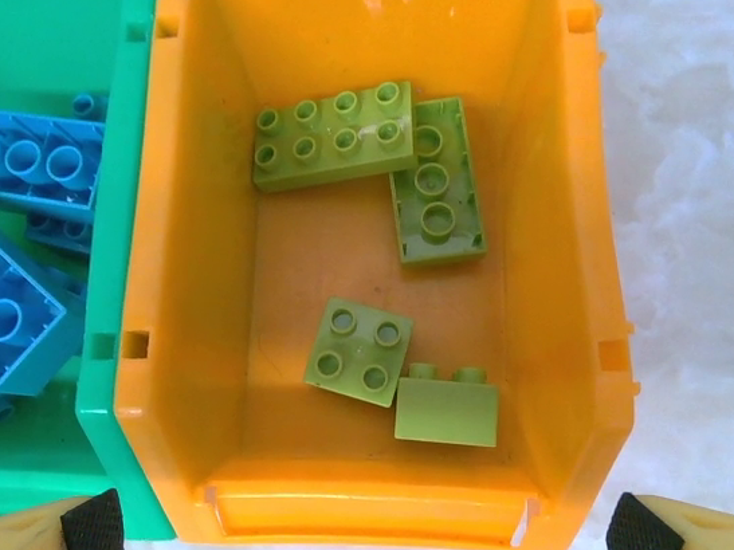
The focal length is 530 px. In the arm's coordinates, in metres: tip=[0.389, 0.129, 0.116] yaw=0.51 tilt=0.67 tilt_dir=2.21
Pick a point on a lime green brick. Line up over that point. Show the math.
Lime green brick: pixel (435, 200)
Going straight down, the gripper lands at: (383, 490)
Gap right in the image ≈ 0.020 m
Gap up in the image ≈ 0.103 m
Image right, in the arm's axes = (cos(yaw), sin(yaw)) = (cos(0.51), sin(0.51)) = (0.873, 0.488)
Image up, in the arm's axes = (-sin(yaw), cos(yaw)) = (-0.488, 0.873)
Move = gap right × image right + gap up × image up = 0.020 × (0.873, 0.488) + 0.103 × (-0.488, 0.873) = (-0.033, 0.100) m
Goal = tip + move = (0.389, 0.129) + (-0.033, 0.100) = (0.356, 0.229) m
Length of the move = √((-0.033)² + 0.100²) = 0.105 m
Lined up already (within 0.02 m)? 0.105 ≥ 0.02, so no
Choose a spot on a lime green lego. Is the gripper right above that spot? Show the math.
Lime green lego: pixel (349, 136)
Going straight down, the gripper lands at: (383, 490)
Gap right in the image ≈ -0.012 m
Gap up in the image ≈ 0.124 m
Image right, in the arm's axes = (cos(yaw), sin(yaw)) = (cos(0.51), sin(0.51)) = (0.873, 0.488)
Image up, in the arm's axes = (-sin(yaw), cos(yaw)) = (-0.488, 0.873)
Move = gap right × image right + gap up × image up = -0.012 × (0.873, 0.488) + 0.124 × (-0.488, 0.873) = (-0.071, 0.102) m
Goal = tip + move = (0.389, 0.129) + (-0.071, 0.102) = (0.318, 0.231) m
Length of the move = √((-0.071)² + 0.102²) = 0.124 m
Lined up (within 0.02 m)? 0.124 ≥ 0.02, so no
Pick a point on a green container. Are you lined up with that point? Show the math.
Green container: pixel (18, 52)
Going straight down, the gripper lands at: (383, 490)
Gap right in the image ≈ -0.127 m
Gap up in the image ≈ 0.149 m
Image right, in the arm's axes = (cos(yaw), sin(yaw)) = (cos(0.51), sin(0.51)) = (0.873, 0.488)
Image up, in the arm's axes = (-sin(yaw), cos(yaw)) = (-0.488, 0.873)
Move = gap right × image right + gap up × image up = -0.127 × (0.873, 0.488) + 0.149 × (-0.488, 0.873) = (-0.184, 0.068) m
Goal = tip + move = (0.389, 0.129) + (-0.184, 0.068) = (0.205, 0.197) m
Length of the move = √((-0.184)² + 0.068²) = 0.196 m
Lined up (within 0.02 m)? 0.196 ≥ 0.02, so no
